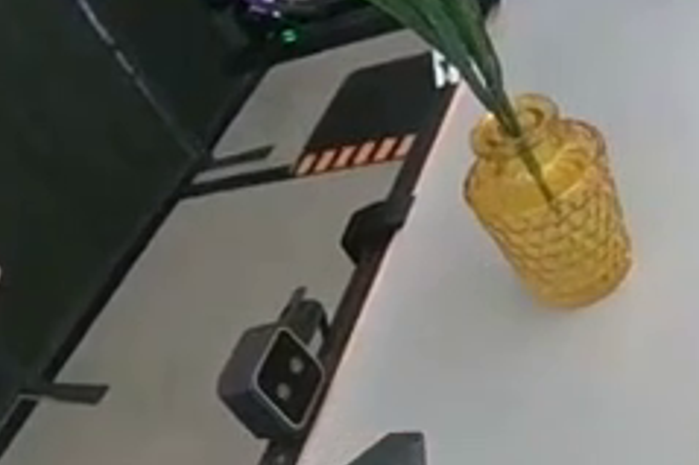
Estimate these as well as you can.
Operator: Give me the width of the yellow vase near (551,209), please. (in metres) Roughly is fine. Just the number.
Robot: 0.07
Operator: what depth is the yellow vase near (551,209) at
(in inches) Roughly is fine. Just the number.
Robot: 18
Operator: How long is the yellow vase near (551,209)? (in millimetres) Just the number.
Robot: 100
